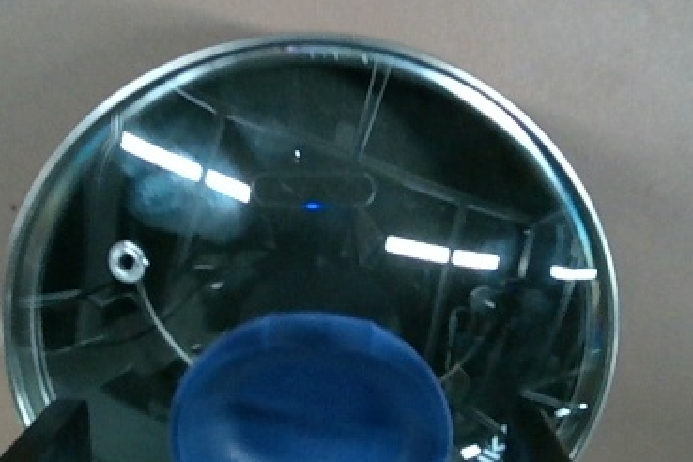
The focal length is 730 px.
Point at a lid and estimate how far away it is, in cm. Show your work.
Position in the image: (340, 177)
Endpoints: (4, 319), (615, 319)
Size in the image = 615 - 4 = 611 px
Actual size: about 16.8 cm
Distance = focal length * actual size / size in the image = 730 * 16.8 / 611 = 20.1 cm
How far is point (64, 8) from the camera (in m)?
0.265
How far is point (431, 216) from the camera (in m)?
0.201
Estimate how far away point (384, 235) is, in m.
0.201
